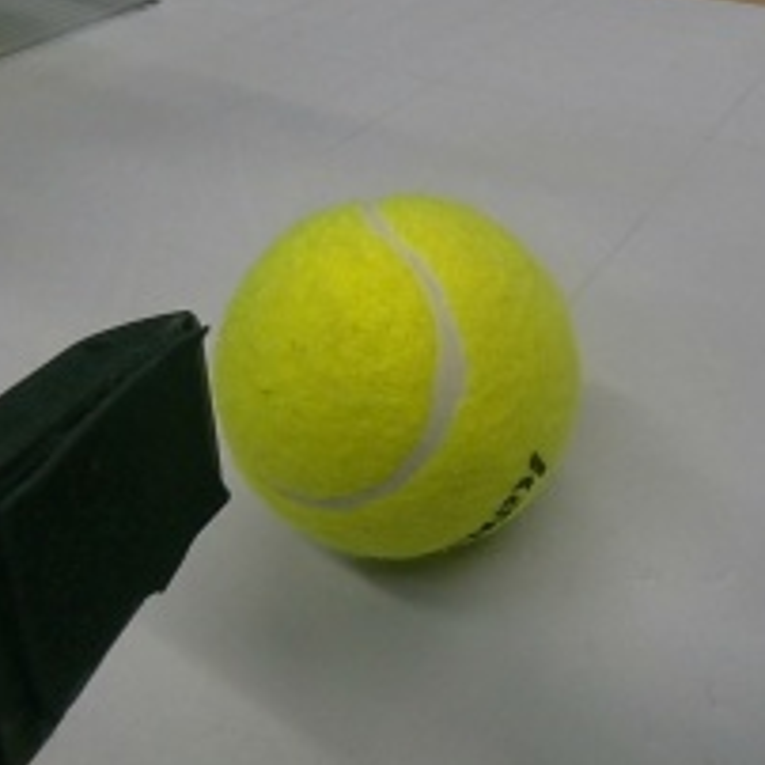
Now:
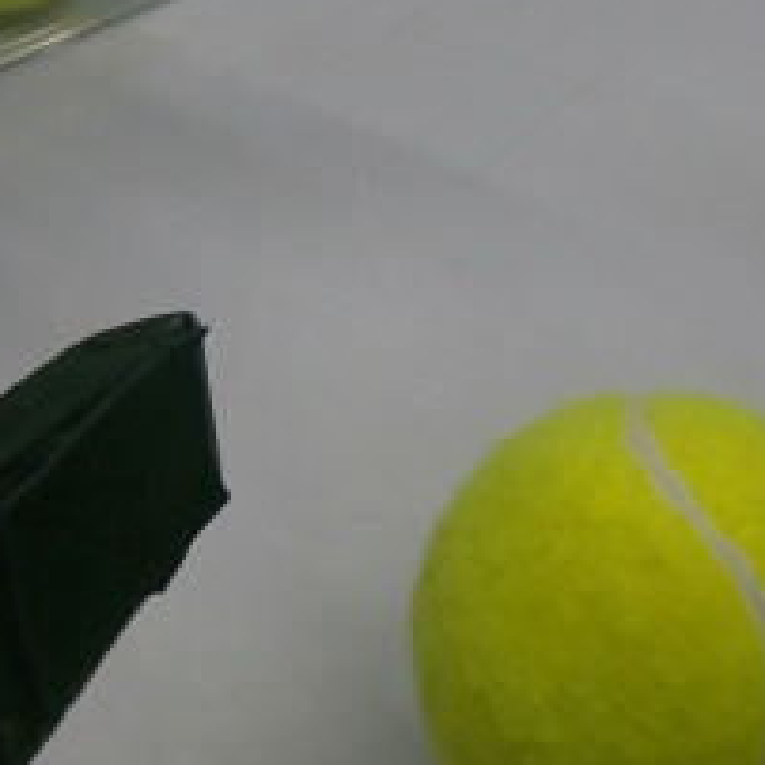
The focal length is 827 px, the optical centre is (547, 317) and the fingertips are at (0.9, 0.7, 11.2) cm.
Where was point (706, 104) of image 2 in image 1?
[535, 89]
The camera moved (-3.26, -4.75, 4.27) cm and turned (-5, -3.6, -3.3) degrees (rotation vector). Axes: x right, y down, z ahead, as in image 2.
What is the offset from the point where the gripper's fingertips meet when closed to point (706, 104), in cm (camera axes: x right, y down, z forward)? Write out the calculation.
In image 1: (535, 89)
Lens distortion: small
With the camera's turn undone = (535, 89) rotated by (5, 3.6, 3.3) degrees = (603, 10)
Parallax in x = 603 - 706 = -103 px
Pixels from centre = 603 - 547 = 56 px
Depth = (focal length * move right - pixels from centre * move ahead) / parallax = (827 * (-3.26) - 56 * 4.27) / (-103) = (-2696.02 - 239.12) / (-103) = -2935.14 / (-103) = 28.5 cm
Right of the camera = (x - centre x) * depth / focal length = (706 - 547) * 28.5 / 827 = 5.5 cm
Down from the camera = (y - centre y) * depth / focal length = (104 - 317) * 28.5 / 827 = -7.3 cm
Offset = (right, down, depth) - fingertips = (5.5, -7.3, 28.5) - (0.9, 0.7, 11.2) = (4.6, -8.0, 17.3) cm
Between the fingers? no
